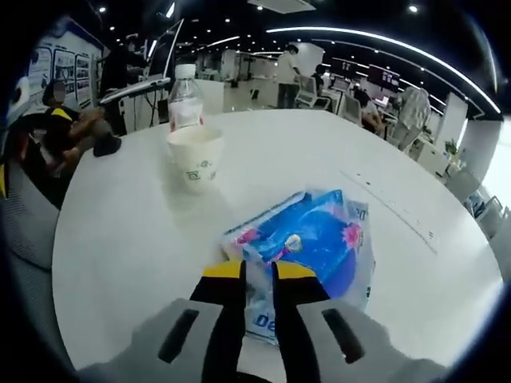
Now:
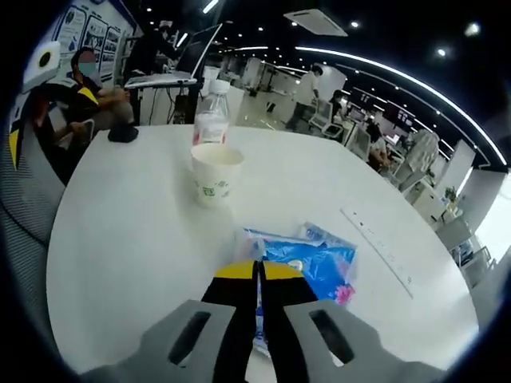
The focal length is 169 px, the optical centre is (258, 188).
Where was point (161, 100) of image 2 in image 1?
[143, 109]
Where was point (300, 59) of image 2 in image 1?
[274, 41]
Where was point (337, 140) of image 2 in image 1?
[326, 110]
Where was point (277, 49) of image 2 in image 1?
[249, 36]
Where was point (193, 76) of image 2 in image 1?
[166, 76]
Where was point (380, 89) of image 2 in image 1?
[360, 55]
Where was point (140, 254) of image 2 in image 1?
[134, 255]
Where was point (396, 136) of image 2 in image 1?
[385, 97]
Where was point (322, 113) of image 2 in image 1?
[306, 89]
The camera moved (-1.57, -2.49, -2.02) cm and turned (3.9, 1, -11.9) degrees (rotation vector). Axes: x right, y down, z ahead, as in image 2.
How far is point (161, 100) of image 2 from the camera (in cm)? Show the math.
Same point in image 1: (143, 109)
Lens distortion: too large to triangulate
Depth by eye ~ 137.0 cm
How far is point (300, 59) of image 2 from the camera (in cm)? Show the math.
Same point in image 1: (274, 41)
Lens distortion: too large to triangulate
Depth by eye ~ 414.4 cm
